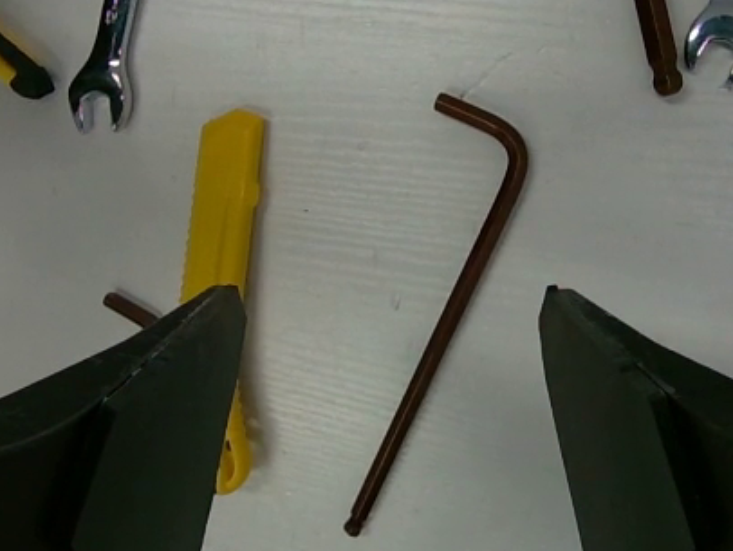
If the camera panned right, would the silver wrench at 728,24's distance from the centre of the view grow? Answer: no
If we want the silver wrench at 728,24 and the long dark hex key at 448,105 less likely to touch, which way should the silver wrench at 728,24 be nudged sideways in the picture, left or right? Answer: right
